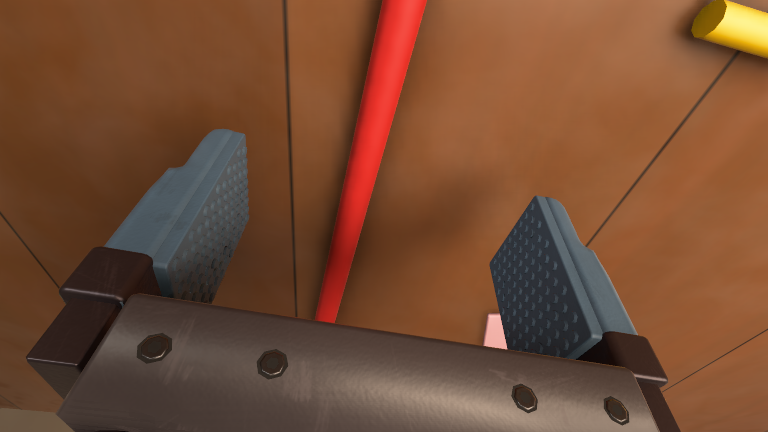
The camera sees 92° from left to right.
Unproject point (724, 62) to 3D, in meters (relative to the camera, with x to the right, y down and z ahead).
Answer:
(0.108, -0.049, 0.118)

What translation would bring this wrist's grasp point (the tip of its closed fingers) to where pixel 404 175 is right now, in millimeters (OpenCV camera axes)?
(8, -14, 22)

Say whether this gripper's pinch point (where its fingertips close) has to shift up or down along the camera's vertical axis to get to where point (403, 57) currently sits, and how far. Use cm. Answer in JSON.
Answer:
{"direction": "up", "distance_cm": 4.4}

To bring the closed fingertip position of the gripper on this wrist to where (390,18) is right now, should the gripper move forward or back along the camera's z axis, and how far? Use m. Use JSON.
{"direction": "back", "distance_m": 0.029}

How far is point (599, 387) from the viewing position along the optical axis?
6.9 centimetres

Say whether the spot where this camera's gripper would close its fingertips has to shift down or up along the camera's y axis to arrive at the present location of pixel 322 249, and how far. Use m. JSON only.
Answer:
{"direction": "down", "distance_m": 0.020}

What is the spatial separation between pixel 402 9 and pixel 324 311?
15.6 cm

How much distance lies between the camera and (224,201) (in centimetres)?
10.4

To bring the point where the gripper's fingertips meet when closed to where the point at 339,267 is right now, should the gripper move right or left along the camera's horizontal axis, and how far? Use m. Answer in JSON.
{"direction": "left", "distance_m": 0.022}

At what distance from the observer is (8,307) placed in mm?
238

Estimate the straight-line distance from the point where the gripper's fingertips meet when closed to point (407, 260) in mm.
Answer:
66

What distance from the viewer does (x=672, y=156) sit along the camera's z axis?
14.2 cm

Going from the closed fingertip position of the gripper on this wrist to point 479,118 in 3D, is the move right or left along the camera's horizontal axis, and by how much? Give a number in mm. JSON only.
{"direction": "right", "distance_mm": 34}

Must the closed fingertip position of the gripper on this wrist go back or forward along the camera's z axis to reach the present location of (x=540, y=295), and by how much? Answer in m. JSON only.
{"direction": "back", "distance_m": 0.022}

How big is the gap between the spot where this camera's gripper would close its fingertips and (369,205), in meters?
0.035

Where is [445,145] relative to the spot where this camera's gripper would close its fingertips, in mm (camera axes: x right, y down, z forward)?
(23, -24, 11)

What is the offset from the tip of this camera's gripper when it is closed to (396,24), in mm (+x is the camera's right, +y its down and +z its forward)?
(3, -50, -29)

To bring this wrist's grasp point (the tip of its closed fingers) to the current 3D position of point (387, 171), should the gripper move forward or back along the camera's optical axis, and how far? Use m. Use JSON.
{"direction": "forward", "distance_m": 0.021}
